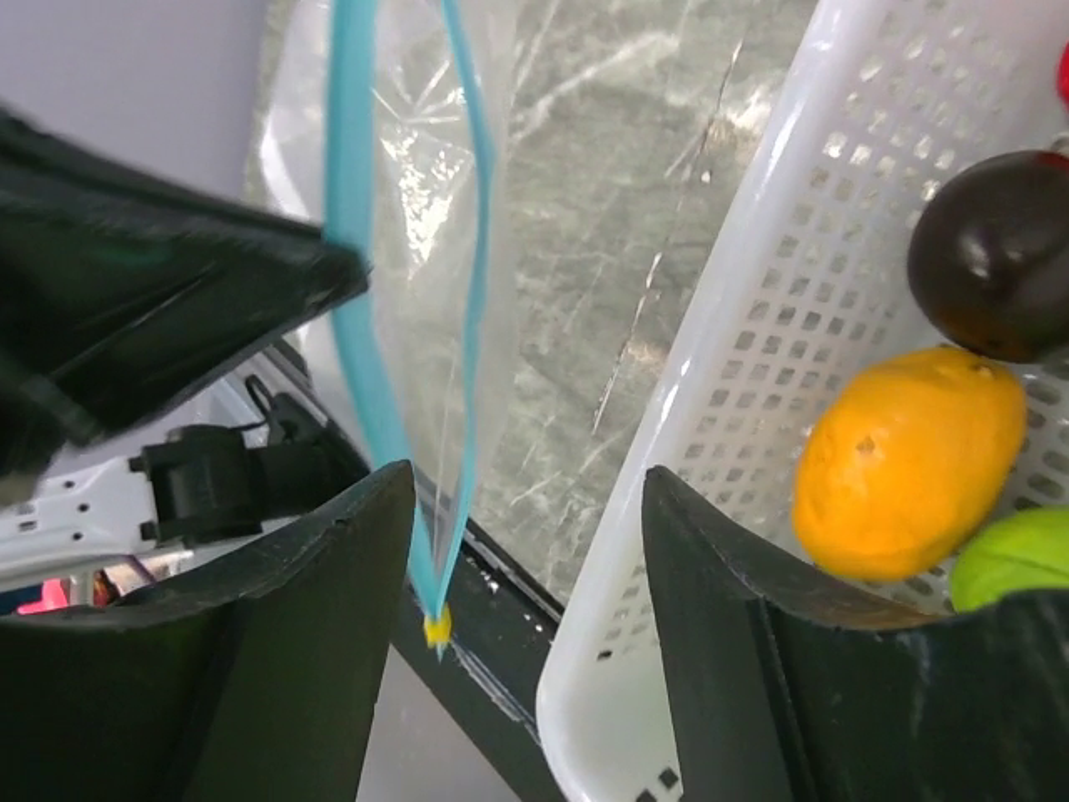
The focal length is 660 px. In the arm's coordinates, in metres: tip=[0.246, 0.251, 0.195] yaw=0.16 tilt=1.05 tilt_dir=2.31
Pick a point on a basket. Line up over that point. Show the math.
Basket: at (904, 91)
Where the gripper would land: (780, 432)
Offset right in the picture ≈ 0.045 m
Offset up in the picture ≈ 0.106 m
Picture right, in the arm's axes = (cos(yaw), sin(yaw)) = (cos(0.16), sin(0.16)) = (0.987, 0.159)
Picture up, in the arm's axes = (-sin(yaw), cos(yaw)) = (-0.159, 0.987)
Move = offset right · picture right + offset up · picture up = 0.045 · (0.987, 0.159) + 0.106 · (-0.159, 0.987) = (0.028, 0.112) m
Goal = tip + move = (0.246, 0.251) + (0.028, 0.112) = (0.274, 0.363) m
Length of the move = √(0.028² + 0.112²) = 0.115 m
Already lined up (within 0.02 m)? 0.115 ≥ 0.02, so no
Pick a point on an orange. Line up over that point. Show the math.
Orange: at (907, 460)
Where the gripper would land: (780, 432)
Offset right in the picture ≈ 0.048 m
Offset up in the picture ≈ -0.004 m
Picture right, in the arm's axes = (cos(yaw), sin(yaw)) = (cos(0.16), sin(0.16)) = (0.987, 0.159)
Picture up, in the arm's axes = (-sin(yaw), cos(yaw)) = (-0.159, 0.987)
Move = offset right · picture right + offset up · picture up = 0.048 · (0.987, 0.159) + (-0.004) · (-0.159, 0.987) = (0.048, 0.004) m
Goal = tip + move = (0.246, 0.251) + (0.048, 0.004) = (0.294, 0.255) m
Length of the move = √(0.048² + 0.004²) = 0.048 m
Already lined up (within 0.02 m)? 0.048 ≥ 0.02, so no
